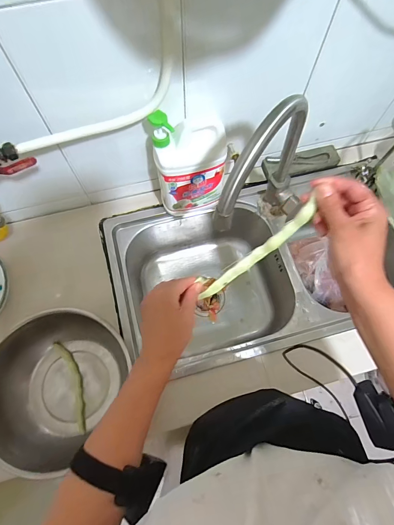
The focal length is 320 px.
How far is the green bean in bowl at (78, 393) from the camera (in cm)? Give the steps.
Endpoints: (57, 341), (85, 433)
True size ≈ 19.6 cm
Apparent size = sqrt((85 - 57)^2 + (433 - 341)^2) = 96 px
Depth = focal length * true size / apparent size = 320 * 19.6 / 96 = 65.3 cm
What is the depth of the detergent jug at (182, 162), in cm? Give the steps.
Endpoints: (185, 120), (184, 214)
True size ≈ 19.6 cm
Apparent size = sqrt((185 - 184)^2 + (214 - 120)^2) = 94 px
Depth = focal length * true size / apparent size = 320 * 19.6 / 94 = 66.7 cm
